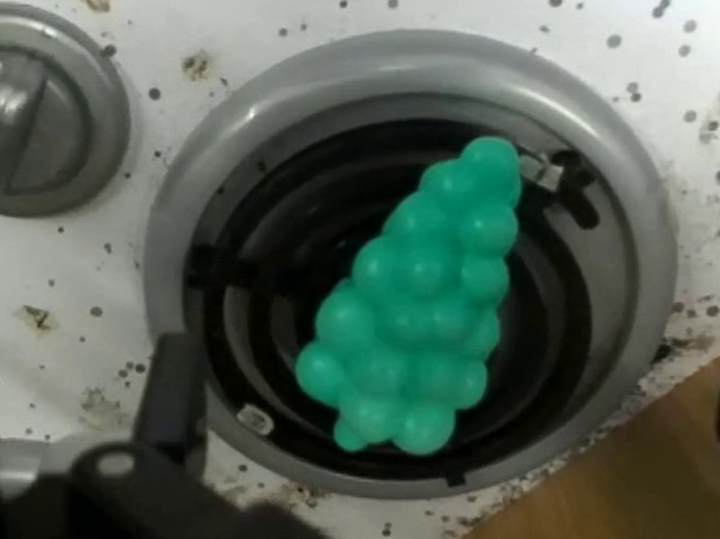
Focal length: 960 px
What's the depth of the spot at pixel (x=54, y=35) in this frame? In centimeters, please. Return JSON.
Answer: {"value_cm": 21.8}
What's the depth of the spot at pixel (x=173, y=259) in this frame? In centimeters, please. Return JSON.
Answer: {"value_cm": 24.0}
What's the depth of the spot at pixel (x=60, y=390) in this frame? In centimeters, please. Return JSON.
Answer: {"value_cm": 27.1}
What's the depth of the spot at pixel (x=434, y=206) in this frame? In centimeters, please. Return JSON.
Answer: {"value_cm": 20.3}
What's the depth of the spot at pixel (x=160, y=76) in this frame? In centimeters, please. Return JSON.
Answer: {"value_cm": 22.8}
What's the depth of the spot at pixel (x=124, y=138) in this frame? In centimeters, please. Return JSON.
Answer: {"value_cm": 23.2}
